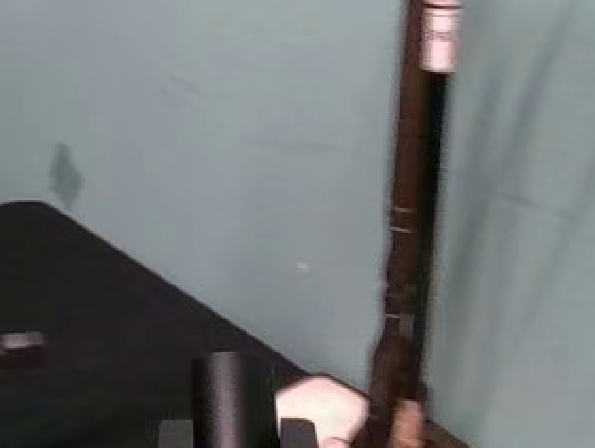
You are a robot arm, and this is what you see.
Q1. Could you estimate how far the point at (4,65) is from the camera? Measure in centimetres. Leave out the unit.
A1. 76

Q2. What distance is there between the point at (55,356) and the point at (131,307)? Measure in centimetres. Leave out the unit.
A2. 8

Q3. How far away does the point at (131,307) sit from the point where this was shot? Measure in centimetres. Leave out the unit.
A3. 60

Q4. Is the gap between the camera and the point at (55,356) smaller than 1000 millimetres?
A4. yes

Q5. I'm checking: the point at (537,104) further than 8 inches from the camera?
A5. yes

